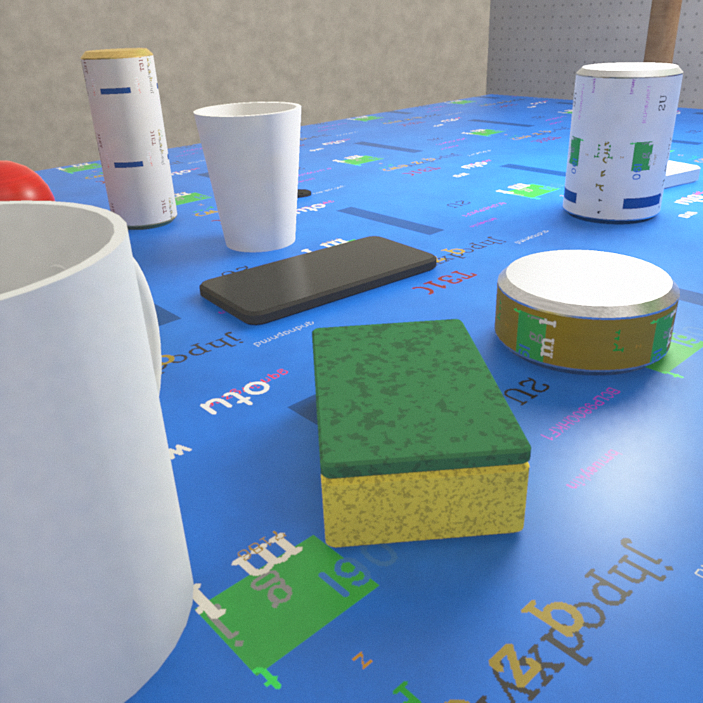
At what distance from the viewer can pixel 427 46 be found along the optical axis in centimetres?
382.4

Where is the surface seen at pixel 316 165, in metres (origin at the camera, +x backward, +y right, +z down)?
(-0.768, -0.039, -0.208)

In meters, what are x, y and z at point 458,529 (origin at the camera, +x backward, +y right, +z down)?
(-0.221, 0.034, 0.057)

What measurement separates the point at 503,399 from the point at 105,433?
13.6 centimetres

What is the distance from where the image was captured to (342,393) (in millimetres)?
244

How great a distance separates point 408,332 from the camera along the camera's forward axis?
28.7 cm

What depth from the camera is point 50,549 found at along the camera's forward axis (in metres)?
0.147

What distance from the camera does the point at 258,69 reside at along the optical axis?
3.549 m

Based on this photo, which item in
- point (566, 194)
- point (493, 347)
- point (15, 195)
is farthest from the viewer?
point (566, 194)

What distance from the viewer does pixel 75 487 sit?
0.483 feet

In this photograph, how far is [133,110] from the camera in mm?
520

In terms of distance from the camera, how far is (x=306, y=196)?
0.641 metres

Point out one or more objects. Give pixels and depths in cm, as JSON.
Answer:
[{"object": "can", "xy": [621, 140], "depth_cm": 49.8}, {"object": "mug", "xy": [82, 464], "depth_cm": 14.7}]

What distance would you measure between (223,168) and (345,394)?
0.920 ft

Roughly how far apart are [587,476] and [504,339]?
10.3 centimetres

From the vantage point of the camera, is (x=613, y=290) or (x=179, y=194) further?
(x=179, y=194)

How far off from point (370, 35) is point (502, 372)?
3.767 metres

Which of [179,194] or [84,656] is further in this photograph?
[179,194]
